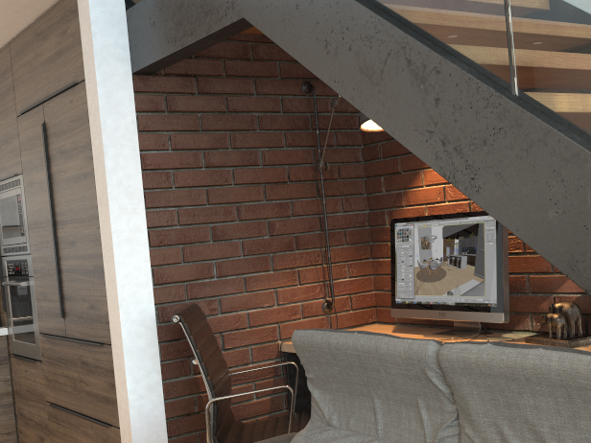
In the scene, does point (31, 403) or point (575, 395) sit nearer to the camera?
point (575, 395)

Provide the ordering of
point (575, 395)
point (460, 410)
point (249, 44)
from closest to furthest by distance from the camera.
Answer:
point (575, 395), point (460, 410), point (249, 44)

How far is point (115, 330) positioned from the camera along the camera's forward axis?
3680mm

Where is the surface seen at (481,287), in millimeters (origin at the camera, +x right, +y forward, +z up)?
(767, 3470, -272)

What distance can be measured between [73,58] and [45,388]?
71.2 inches

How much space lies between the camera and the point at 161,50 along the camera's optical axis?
11.3ft

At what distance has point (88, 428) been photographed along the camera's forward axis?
4.07 meters

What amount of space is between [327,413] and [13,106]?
2.95m

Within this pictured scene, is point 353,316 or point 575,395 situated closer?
point 575,395

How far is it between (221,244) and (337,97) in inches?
39.5

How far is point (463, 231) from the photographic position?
11.7ft

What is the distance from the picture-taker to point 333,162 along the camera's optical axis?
427 centimetres

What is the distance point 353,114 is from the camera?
437 cm

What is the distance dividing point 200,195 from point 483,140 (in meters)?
2.05

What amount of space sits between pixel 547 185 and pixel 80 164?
253cm

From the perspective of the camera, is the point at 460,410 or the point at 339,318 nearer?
the point at 460,410

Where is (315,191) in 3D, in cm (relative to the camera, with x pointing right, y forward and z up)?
(10, 420, 15)

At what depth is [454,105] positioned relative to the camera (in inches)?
82.2

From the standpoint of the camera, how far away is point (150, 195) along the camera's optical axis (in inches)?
147

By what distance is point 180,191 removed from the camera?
12.5 feet

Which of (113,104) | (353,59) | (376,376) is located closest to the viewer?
(376,376)

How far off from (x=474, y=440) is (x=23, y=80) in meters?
3.34

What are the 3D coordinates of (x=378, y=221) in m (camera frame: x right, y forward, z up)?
(0.42, 4.30, 0.00)
